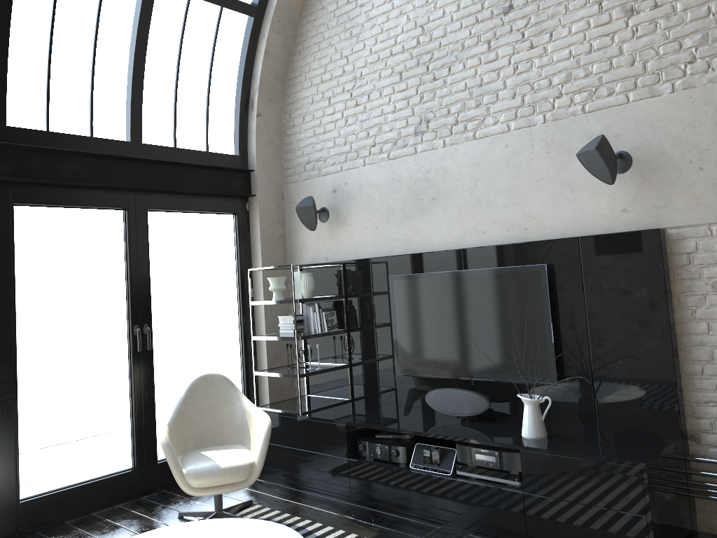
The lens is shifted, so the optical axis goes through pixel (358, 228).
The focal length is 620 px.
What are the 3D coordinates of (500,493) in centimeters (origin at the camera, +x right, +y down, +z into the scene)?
(82, 152, 357)

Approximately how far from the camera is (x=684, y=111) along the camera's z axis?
3.59 metres

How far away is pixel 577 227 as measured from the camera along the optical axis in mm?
4004

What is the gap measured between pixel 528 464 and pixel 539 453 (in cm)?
10

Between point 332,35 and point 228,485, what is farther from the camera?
point 332,35

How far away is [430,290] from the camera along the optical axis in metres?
4.59

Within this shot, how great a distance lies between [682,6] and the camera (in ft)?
11.8

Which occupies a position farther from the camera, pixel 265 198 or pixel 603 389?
pixel 265 198

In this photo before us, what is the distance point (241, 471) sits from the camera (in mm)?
3906

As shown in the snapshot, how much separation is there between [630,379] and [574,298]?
22.5 inches

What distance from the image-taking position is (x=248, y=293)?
18.7 ft

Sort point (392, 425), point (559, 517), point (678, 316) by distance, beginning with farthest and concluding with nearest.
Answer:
point (392, 425) > point (678, 316) > point (559, 517)

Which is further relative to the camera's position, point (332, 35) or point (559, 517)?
point (332, 35)

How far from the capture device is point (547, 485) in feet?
11.1

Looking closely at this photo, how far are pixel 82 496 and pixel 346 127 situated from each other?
138 inches

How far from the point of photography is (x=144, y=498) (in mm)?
4747

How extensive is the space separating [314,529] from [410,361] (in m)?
1.38

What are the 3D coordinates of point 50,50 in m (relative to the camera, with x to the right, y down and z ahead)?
(-2.26, -1.31, 4.55)

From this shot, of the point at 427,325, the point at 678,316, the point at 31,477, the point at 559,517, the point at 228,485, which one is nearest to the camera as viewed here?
the point at 559,517

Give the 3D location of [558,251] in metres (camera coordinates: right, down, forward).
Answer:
(1.29, 0.15, 3.99)

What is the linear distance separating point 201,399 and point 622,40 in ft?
12.2

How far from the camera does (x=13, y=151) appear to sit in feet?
14.1

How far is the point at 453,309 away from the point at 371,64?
2202 mm
